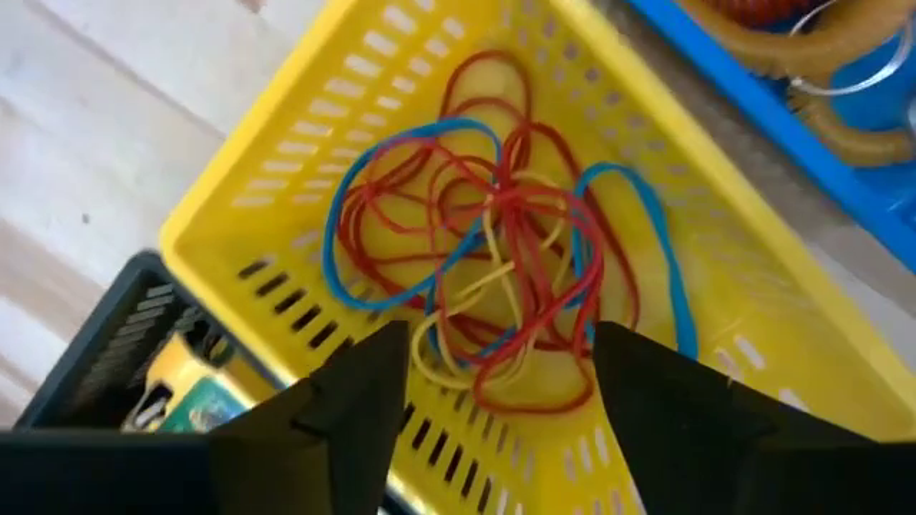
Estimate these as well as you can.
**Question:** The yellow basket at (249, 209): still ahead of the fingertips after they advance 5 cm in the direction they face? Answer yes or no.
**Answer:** no

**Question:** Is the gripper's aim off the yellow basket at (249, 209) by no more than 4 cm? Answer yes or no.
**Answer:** no

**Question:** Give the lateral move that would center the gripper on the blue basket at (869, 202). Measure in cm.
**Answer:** right by 6.5 cm

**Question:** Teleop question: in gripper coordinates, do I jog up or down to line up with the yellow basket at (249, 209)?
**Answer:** up

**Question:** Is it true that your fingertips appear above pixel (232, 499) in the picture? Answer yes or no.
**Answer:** yes

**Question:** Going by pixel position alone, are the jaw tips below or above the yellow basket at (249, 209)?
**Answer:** below

